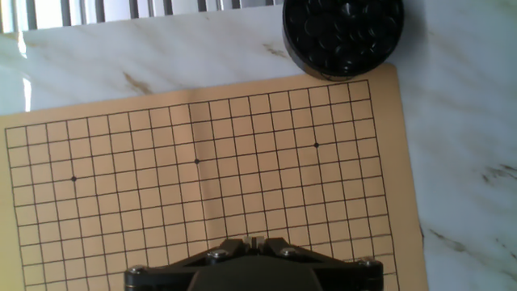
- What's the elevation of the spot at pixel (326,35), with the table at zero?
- 4 centimeters
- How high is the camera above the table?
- 43 centimeters
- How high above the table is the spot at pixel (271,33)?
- 0 centimeters
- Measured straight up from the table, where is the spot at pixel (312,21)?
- 4 centimeters
